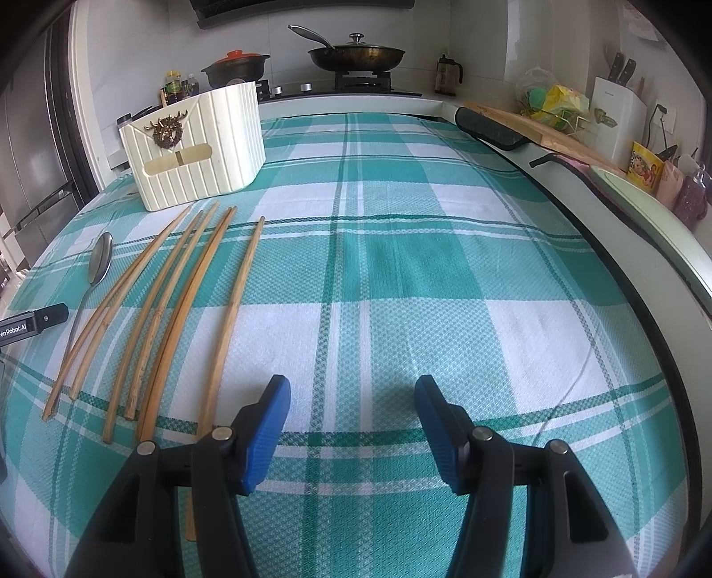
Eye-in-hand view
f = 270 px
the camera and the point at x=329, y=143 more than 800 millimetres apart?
No
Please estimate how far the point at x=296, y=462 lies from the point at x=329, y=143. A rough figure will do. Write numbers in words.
Four hundred thirty-eight millimetres
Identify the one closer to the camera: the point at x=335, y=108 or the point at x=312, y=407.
The point at x=312, y=407
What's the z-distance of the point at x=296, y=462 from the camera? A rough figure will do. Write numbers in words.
One hundred one millimetres
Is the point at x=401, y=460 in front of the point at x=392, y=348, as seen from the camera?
Yes
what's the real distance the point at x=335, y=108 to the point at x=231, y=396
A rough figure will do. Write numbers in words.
Six hundred ninety-one millimetres
